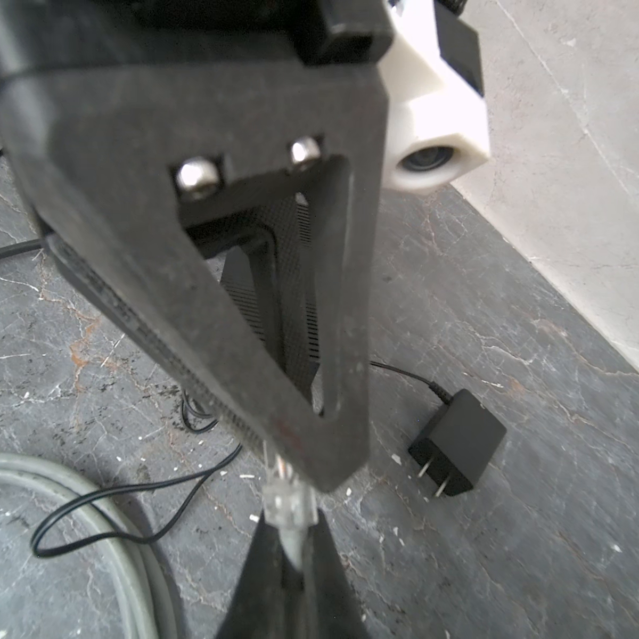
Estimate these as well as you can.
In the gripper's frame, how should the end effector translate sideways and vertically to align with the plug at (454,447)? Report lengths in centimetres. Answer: It's 9.4 cm to the right and 6.8 cm down in the gripper's frame.
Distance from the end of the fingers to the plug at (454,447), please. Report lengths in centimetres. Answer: It's 14.8 cm.
